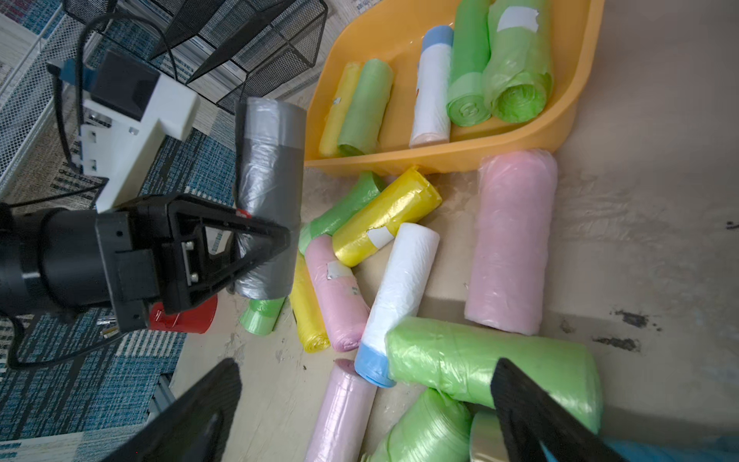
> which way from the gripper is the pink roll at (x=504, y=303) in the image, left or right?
Right.
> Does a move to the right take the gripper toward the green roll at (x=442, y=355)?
Yes.
